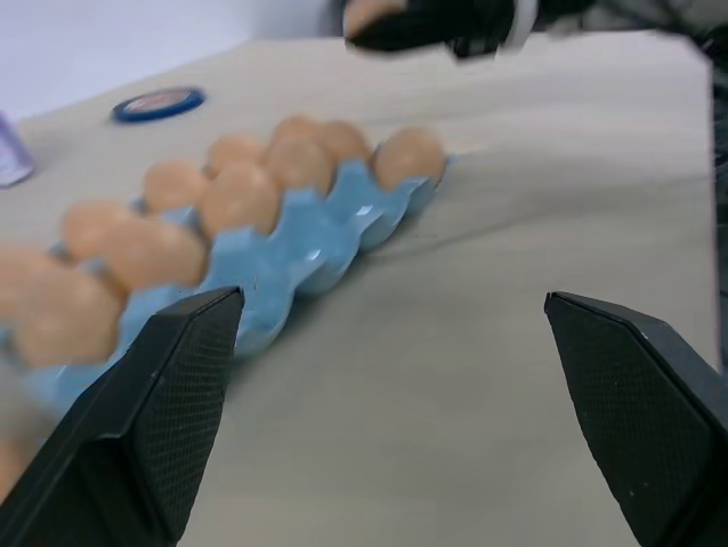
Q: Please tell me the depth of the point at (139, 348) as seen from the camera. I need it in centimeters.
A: 6.9 centimeters
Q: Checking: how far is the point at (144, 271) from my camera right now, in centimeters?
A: 19.7 centimeters
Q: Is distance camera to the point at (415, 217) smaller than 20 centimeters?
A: No
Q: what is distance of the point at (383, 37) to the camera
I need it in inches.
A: 10.1 inches
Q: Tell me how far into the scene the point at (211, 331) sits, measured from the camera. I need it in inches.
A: 3.2 inches
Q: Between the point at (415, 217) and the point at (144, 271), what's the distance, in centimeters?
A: 16.8 centimeters
